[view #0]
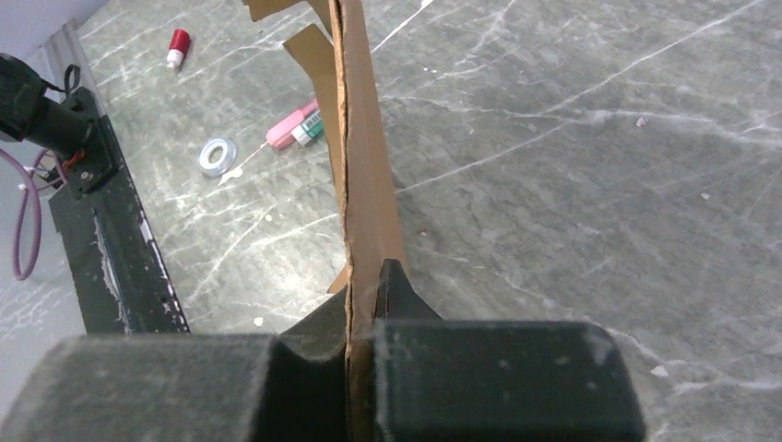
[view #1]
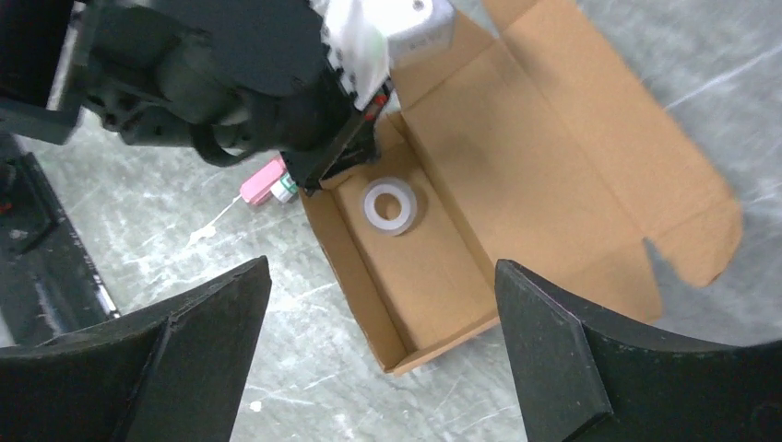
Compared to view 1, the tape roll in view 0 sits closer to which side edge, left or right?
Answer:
left
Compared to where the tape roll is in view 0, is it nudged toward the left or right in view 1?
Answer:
right
